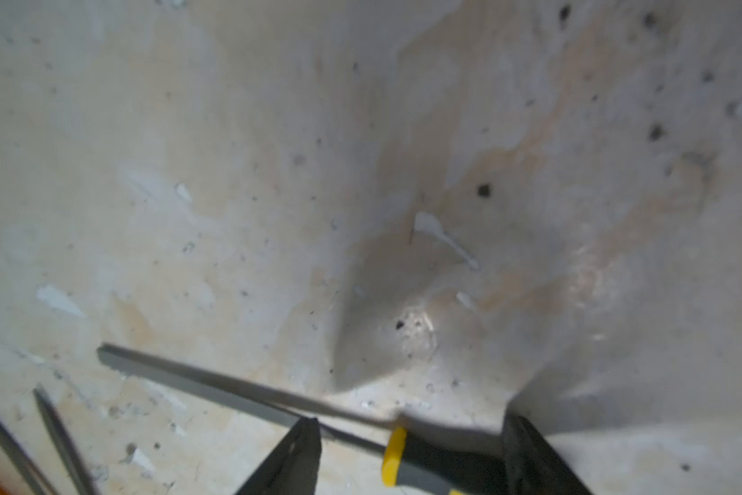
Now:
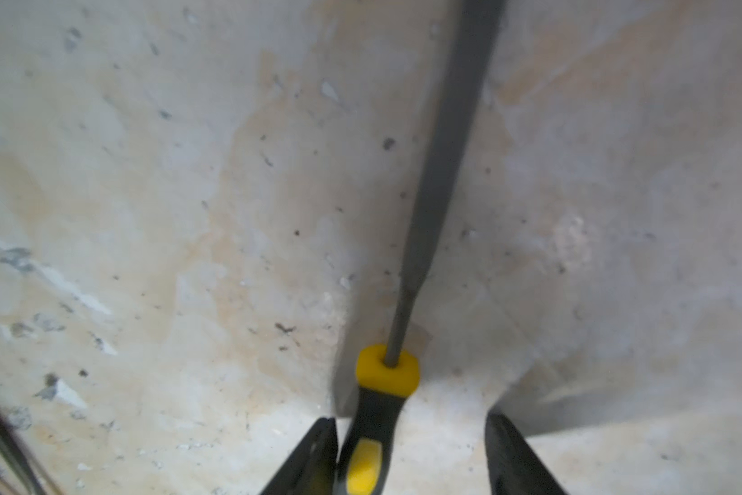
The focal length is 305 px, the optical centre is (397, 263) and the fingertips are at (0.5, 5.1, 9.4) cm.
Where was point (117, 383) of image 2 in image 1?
[182, 456]
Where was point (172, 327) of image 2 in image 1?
[231, 421]
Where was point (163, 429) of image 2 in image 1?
[213, 492]
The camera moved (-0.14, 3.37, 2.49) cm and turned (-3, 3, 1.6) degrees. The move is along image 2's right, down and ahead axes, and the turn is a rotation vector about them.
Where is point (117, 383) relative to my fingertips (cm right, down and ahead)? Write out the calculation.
Same point in image 1: (182, 456)
Lens distortion: small, but non-square pixels can throw off triangulation
Depth by eye: about 10.2 cm
Right of the camera: about -9.4 cm
Down from the camera: about 3.8 cm
Offset = (right, down, depth) - fingertips = (-9.4, 3.8, 10.2) - (0.5, 5.1, 9.4) = (-9.9, -1.3, 0.8) cm
Would closing now pinch that exact spot? no
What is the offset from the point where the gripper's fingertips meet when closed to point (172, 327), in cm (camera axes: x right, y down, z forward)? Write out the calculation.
Same point in image 1: (231, 421)
Lens distortion: small, but non-square pixels can throw off triangulation
Depth by eye: about 8.8 cm
Right of the camera = (x - centre x) * depth / focal length = (172 - 397) * 8.8 / 305 = -6.5 cm
Down from the camera = (y - centre y) * depth / focal length = (327 - 263) * 8.8 / 305 = 1.8 cm
Offset = (right, down, depth) - fingertips = (-6.5, 1.8, 8.8) - (0.5, 5.1, 9.4) = (-7.0, -3.3, -0.6) cm
Would closing now pinch that exact spot? no
